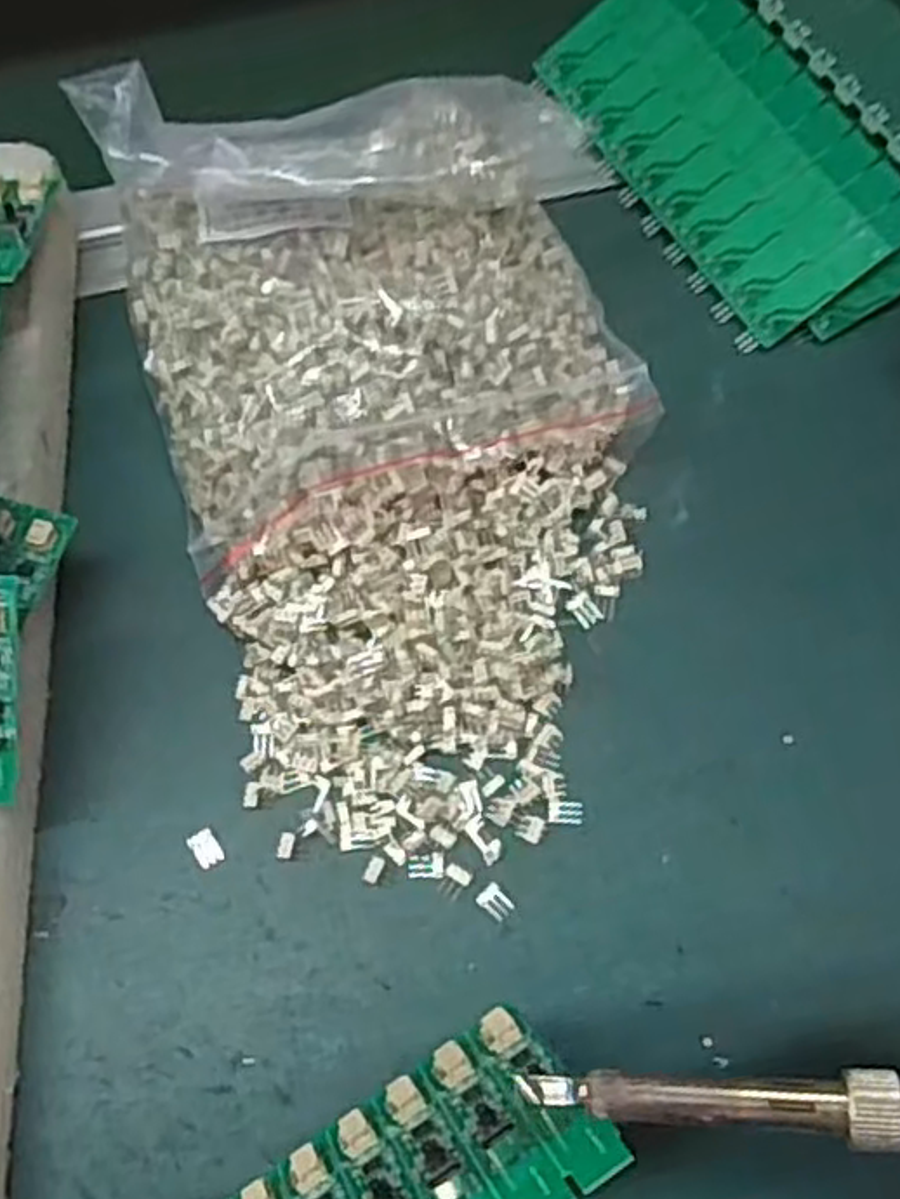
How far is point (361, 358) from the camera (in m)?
0.307
